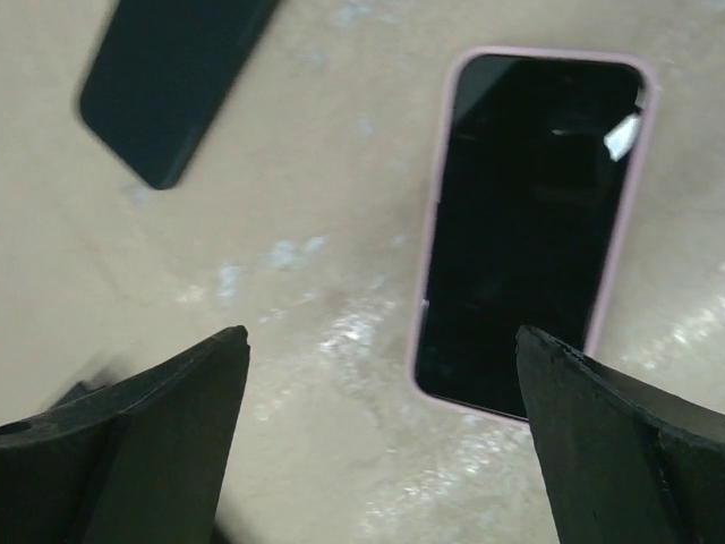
- What does the pink phone case measure across?
[1] 0.04 m
[2] 0.25 m
[3] 0.14 m
[4] 0.08 m
- [4]
- Actual length of the pink phone case, please.
[1] 0.49 m
[2] 0.90 m
[3] 0.27 m
[4] 0.15 m
- [4]
- The black phone is how far from the camera?
[1] 0.23 m
[2] 0.07 m
[3] 0.42 m
[4] 0.13 m
- [1]
- Distance between the black phone at (172, 79) and the pink phone case at (529, 217) please
[1] 0.11 m
[2] 0.18 m
- [2]
